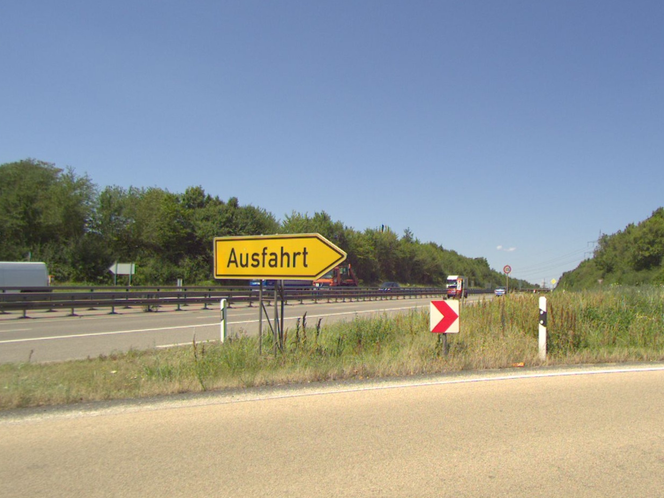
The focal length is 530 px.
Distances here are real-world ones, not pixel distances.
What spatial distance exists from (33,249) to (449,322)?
212 feet

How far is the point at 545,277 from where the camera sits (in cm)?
6230

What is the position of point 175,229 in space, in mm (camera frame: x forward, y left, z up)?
(69895, 20287, 2393)

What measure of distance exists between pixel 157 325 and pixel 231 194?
64107mm

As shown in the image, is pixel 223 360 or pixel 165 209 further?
pixel 165 209

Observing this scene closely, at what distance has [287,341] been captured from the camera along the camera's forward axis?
40.5 ft

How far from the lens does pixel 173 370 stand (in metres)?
8.68

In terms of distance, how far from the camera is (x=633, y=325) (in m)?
12.5

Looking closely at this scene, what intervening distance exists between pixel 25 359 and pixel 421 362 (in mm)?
6316

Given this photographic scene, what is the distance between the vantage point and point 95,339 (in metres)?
12.0

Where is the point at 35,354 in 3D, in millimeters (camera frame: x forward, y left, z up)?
(9635, 5313, -1823)

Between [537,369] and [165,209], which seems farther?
[165,209]

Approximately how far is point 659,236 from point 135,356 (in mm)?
85110

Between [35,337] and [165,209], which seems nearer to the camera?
[35,337]

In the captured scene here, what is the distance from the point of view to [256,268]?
956cm

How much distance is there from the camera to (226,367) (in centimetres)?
890

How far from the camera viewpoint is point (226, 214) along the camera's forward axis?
2862 inches

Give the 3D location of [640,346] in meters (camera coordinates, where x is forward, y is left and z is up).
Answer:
(9.03, -5.47, -1.66)

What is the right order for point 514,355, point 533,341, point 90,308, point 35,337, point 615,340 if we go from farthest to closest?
point 90,308
point 35,337
point 615,340
point 533,341
point 514,355

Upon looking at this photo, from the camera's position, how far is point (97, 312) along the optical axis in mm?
23290

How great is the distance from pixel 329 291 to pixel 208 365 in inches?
1298

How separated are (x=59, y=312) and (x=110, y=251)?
44.9 m

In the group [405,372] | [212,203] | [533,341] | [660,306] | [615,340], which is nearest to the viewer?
[405,372]
